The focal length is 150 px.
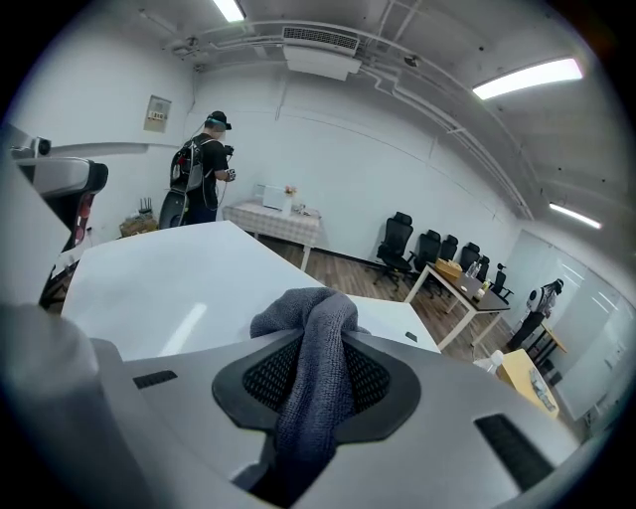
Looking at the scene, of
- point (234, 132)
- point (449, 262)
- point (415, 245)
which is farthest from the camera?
point (415, 245)

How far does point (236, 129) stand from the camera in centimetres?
183.4

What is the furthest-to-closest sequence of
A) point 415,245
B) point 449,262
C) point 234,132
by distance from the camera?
point 415,245, point 234,132, point 449,262

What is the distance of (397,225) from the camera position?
2334 mm

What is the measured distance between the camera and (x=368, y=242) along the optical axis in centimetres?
268.7

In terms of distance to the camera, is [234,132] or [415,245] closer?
[234,132]

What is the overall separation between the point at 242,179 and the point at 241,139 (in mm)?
671

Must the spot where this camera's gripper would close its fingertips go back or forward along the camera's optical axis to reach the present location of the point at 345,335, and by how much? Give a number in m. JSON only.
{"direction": "back", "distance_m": 0.020}

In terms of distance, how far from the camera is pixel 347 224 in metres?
2.554

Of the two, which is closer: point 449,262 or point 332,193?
point 449,262

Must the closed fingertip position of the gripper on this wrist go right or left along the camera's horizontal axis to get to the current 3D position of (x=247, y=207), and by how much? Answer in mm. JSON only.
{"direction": "left", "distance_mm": 778}

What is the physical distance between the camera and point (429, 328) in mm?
1616

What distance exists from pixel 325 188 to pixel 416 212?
1.715 metres

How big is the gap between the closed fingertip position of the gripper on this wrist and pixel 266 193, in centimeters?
183.9

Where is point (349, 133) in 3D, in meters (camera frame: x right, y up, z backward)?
(0.479, 1.921, -1.919)

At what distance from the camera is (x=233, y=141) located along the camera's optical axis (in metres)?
1.922

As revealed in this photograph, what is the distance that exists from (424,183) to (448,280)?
1925 mm

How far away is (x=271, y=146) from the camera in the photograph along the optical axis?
200.6 centimetres

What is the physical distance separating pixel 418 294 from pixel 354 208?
187.6 cm

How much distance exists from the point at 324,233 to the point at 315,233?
1.136 metres

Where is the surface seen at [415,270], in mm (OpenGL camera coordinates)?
(1979, -271, -2738)

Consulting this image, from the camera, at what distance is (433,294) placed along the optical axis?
7.957 ft

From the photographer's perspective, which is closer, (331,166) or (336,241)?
(331,166)

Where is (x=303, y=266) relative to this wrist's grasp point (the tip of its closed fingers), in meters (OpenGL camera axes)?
(-0.165, -0.057, -1.635)

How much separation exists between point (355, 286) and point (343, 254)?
852mm

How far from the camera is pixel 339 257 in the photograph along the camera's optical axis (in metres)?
2.809

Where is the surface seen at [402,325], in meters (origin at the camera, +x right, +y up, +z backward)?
(0.341, -0.274, -0.530)
